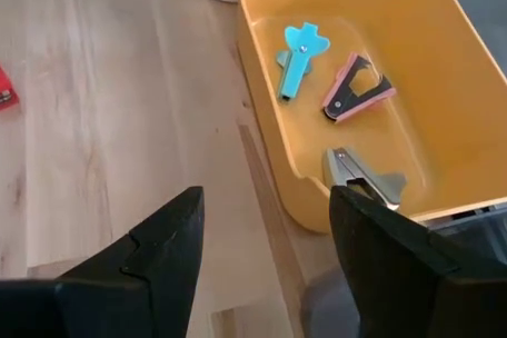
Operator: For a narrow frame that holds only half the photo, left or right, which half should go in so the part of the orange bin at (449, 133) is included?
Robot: right
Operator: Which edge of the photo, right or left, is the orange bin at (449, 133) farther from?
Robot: left
